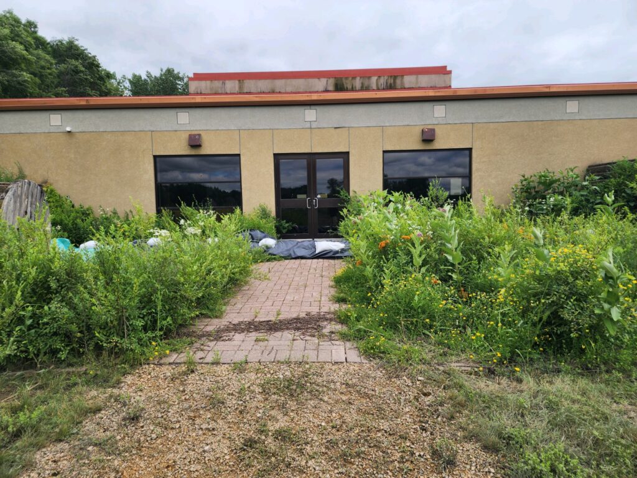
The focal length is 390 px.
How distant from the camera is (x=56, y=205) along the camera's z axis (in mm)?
9438

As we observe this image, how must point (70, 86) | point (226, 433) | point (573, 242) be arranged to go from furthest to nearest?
1. point (70, 86)
2. point (573, 242)
3. point (226, 433)

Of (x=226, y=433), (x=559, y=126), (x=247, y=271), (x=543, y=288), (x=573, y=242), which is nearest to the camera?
(x=226, y=433)

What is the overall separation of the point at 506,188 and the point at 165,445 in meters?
10.3

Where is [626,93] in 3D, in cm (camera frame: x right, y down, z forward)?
(769, -364, 962)

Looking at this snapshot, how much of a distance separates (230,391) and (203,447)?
534 millimetres

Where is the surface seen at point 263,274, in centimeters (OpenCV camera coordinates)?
(-91, 58, 637)

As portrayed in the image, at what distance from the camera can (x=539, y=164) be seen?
10.0m

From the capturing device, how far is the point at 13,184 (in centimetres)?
696

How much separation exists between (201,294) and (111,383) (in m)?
1.55

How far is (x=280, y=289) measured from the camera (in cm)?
546

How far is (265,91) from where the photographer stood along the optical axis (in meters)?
12.9

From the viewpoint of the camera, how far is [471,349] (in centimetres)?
300

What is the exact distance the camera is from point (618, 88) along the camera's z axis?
31.2ft

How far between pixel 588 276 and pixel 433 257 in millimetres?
1581

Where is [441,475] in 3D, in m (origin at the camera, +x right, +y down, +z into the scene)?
(0.58, 1.11, 1.81)

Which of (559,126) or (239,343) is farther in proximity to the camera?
(559,126)

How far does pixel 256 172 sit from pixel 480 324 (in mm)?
7983

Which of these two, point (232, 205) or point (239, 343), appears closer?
point (239, 343)

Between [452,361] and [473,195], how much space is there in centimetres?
816

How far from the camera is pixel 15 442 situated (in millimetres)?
2062

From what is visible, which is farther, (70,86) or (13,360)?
(70,86)

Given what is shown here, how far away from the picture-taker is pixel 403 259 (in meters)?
4.18
